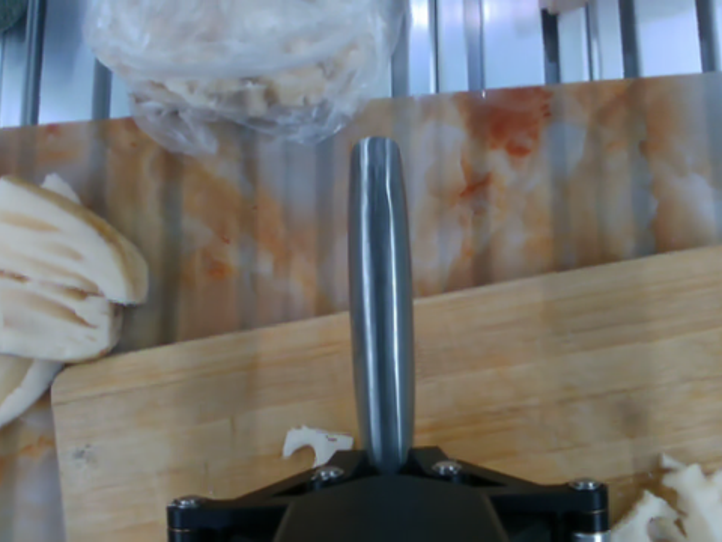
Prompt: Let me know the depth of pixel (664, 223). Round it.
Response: 34 cm

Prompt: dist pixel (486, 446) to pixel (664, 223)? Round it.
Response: 14 cm

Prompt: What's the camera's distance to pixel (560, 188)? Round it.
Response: 34 cm

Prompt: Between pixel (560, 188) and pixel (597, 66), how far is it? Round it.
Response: 7 cm

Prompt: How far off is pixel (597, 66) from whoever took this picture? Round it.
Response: 35 cm

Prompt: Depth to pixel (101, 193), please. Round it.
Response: 37 cm

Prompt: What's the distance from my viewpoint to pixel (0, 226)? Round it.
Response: 32 cm

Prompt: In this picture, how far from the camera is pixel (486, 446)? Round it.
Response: 31 cm

